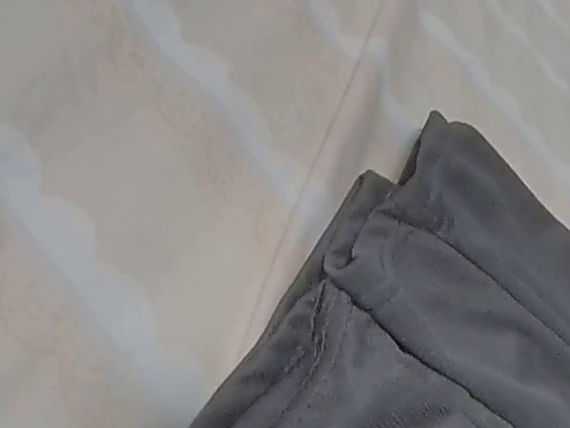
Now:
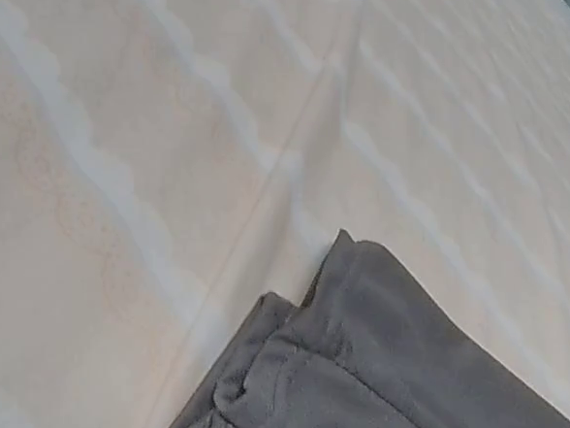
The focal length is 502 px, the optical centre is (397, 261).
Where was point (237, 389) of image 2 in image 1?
[345, 259]
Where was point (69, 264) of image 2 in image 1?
[174, 149]
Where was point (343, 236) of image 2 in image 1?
[435, 116]
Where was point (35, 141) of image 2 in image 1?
[128, 38]
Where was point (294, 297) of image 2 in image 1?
[391, 175]
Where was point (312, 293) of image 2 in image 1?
[410, 170]
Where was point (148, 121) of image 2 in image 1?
[234, 15]
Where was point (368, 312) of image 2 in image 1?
[464, 188]
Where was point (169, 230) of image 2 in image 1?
[266, 115]
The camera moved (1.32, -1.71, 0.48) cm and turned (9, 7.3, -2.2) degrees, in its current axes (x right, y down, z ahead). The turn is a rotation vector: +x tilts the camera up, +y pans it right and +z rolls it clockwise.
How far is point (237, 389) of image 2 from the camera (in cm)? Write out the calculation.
Match in image 1: (345, 259)
Lens distortion: too large to triangulate
Depth by eye ≈ 15.8 cm
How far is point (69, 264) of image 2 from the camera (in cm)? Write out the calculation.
Match in image 1: (174, 149)
Lens distortion: too large to triangulate
Depth by eye ≈ 14.4 cm
